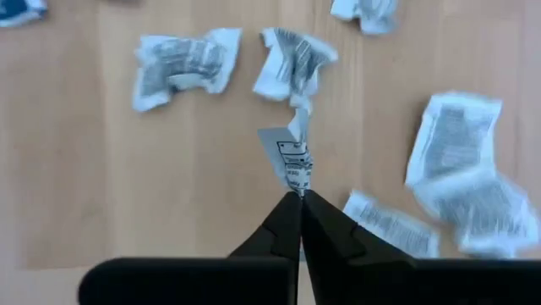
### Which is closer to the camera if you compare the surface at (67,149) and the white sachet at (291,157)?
I'd say the white sachet at (291,157).

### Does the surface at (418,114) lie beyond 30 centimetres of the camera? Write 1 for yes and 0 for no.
0

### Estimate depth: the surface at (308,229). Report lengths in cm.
That's 8.5 centimetres.

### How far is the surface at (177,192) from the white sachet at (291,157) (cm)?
It's about 7.1 centimetres.

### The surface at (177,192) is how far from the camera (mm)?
Its depth is about 147 millimetres.

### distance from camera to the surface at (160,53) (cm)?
13.4 centimetres.

